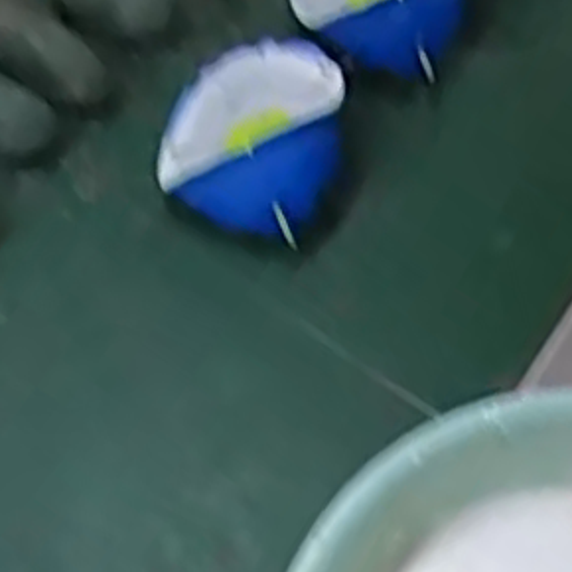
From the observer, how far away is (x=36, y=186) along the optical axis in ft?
2.523

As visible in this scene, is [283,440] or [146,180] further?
[146,180]

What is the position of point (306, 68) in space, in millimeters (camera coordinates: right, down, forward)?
(14, -146, 767)

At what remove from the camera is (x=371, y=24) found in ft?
2.506

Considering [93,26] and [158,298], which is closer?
[158,298]

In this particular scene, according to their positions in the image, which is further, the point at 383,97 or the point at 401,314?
the point at 383,97

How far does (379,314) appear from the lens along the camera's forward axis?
28.82 inches

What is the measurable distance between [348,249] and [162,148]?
142 mm

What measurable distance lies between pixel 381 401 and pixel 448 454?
0.165 meters

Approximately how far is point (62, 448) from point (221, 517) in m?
0.106

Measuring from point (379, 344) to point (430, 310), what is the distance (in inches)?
1.73

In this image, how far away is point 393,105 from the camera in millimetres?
813

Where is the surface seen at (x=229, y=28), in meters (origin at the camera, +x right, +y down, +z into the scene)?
(-0.040, -0.185, 0.824)

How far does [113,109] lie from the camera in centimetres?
79.3

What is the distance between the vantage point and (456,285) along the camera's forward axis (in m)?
0.751

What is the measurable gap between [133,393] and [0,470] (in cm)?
9.2

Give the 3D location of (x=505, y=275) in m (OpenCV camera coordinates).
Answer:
(0.147, -0.007, 0.755)

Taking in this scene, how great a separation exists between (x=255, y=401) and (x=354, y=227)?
14.0cm

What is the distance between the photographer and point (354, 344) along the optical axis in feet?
2.363

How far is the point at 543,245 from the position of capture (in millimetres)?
763

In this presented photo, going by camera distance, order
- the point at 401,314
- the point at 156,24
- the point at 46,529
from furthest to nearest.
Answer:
the point at 156,24 > the point at 401,314 > the point at 46,529

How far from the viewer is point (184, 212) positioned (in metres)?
0.764

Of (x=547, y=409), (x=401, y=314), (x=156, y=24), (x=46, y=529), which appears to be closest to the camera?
(x=547, y=409)
